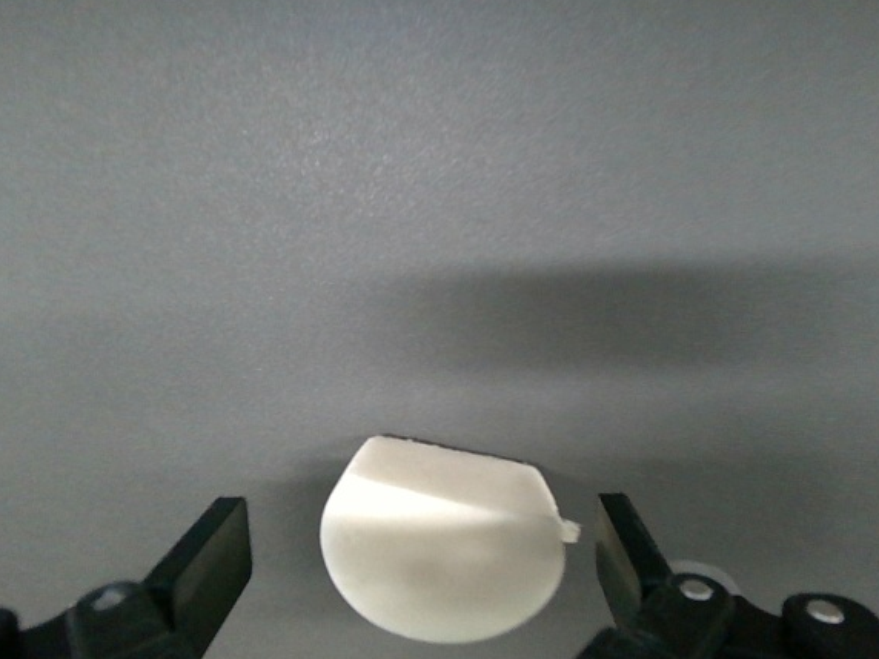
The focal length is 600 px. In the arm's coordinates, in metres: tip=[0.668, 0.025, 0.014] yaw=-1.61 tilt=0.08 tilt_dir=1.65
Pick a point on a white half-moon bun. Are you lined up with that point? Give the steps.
White half-moon bun: at (441, 541)
Going straight down, the gripper lands at: (425, 534)
Offset right in the picture ≈ 0.005 m
Offset up in the picture ≈ 0.003 m
Picture right, in the arm's axes = (cos(yaw), sin(yaw)) = (cos(-1.61), sin(-1.61)) = (-0.039, -0.999)
Picture up, in the arm's axes = (-sin(yaw), cos(yaw)) = (0.999, -0.039)
Move = offset right × picture right + offset up × picture up = 0.005 × (-0.039, -0.999) + 0.003 × (0.999, -0.039) = (0.003, -0.005) m
Target = tip + move = (0.668, 0.025) + (0.003, -0.005) = (0.671, 0.020) m
Distance to move = √(0.003² + (-0.005)²) = 0.006 m
Lined up (within 0.02 m)? 0.006 < 0.02, so yes
